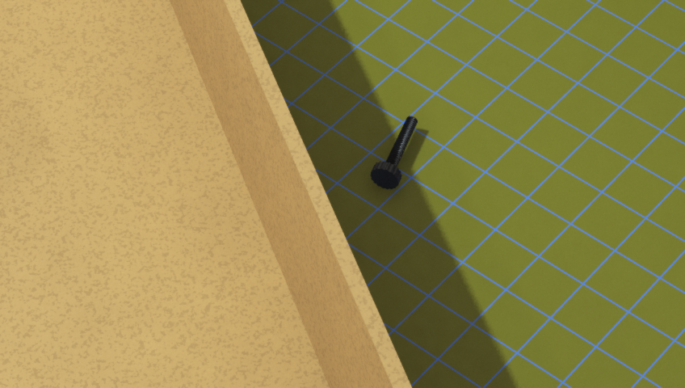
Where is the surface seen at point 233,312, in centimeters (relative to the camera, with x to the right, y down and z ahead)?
(-3.3, 3.6, 63.7)

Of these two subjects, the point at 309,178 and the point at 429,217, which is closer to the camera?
the point at 309,178

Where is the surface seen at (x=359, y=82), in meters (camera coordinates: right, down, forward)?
(0.006, -0.037, 0.702)

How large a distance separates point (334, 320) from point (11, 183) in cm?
14.0

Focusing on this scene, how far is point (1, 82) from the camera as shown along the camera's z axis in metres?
0.699

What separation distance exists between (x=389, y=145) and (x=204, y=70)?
6.6 cm

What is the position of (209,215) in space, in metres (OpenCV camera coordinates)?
(-0.042, 0.007, 0.661)

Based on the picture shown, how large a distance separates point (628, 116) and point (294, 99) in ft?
0.362

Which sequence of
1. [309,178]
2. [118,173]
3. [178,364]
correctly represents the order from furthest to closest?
[118,173], [178,364], [309,178]

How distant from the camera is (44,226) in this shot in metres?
0.659

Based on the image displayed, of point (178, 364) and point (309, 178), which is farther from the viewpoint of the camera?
point (178, 364)

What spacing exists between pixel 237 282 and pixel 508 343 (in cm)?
8.5

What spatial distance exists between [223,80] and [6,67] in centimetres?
8.7

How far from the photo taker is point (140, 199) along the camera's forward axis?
666 millimetres

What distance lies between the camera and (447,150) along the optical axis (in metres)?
0.682

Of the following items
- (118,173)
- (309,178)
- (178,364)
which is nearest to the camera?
(309,178)

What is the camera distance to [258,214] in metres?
0.661

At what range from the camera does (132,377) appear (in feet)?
2.039

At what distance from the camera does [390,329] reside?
0.636 m

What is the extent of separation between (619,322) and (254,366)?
0.112m

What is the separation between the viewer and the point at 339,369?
0.595 metres

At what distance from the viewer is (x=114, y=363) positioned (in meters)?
0.625
